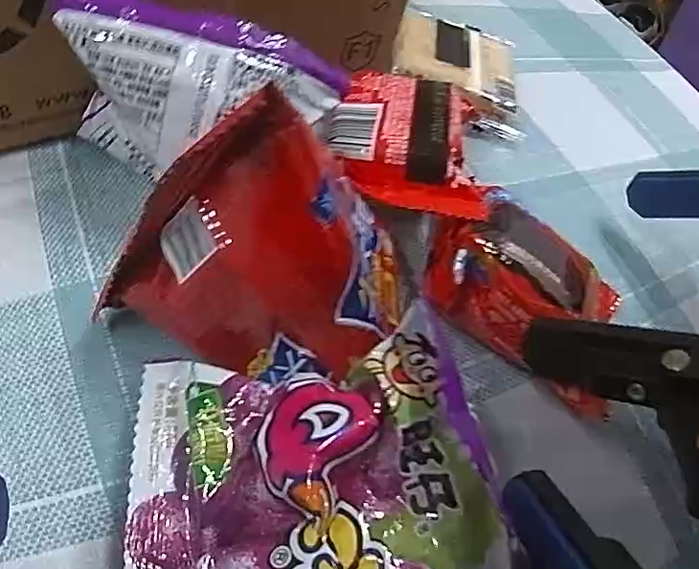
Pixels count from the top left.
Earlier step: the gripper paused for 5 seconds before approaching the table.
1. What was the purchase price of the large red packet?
The photo does not show what the large red packet cost, so I cannot tell.
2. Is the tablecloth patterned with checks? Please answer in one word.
Yes
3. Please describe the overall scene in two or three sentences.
Several shiny snack packages in red, purple, white and beige lie in a loose pile on a teal and white checked tablecloth. A brown cardboard box stands behind them, and dark gripper parts enter from the right side of the view.
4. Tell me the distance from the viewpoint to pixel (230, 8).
Approx. 18.8 cm.
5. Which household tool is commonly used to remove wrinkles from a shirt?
A clothes iron
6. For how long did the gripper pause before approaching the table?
5 seconds
